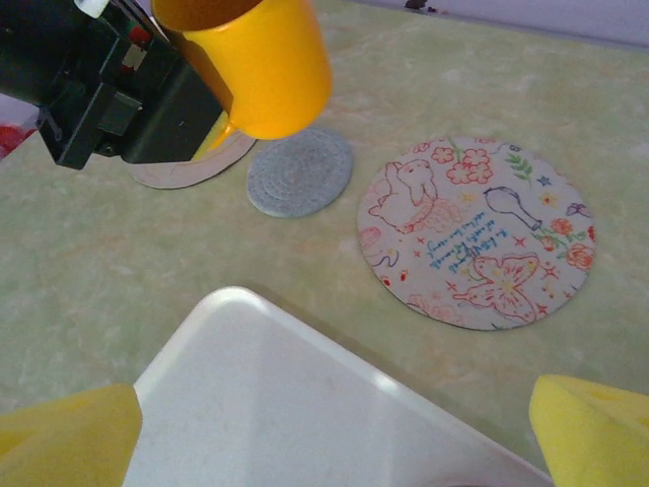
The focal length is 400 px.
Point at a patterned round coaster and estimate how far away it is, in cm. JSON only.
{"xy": [479, 235], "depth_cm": 30.8}
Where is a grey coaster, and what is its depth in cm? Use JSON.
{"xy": [300, 172], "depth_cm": 37.7}
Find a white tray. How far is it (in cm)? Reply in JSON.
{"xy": [254, 401], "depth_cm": 28.2}
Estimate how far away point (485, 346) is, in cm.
26.9
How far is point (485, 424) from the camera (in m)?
0.25
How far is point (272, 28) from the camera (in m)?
0.19
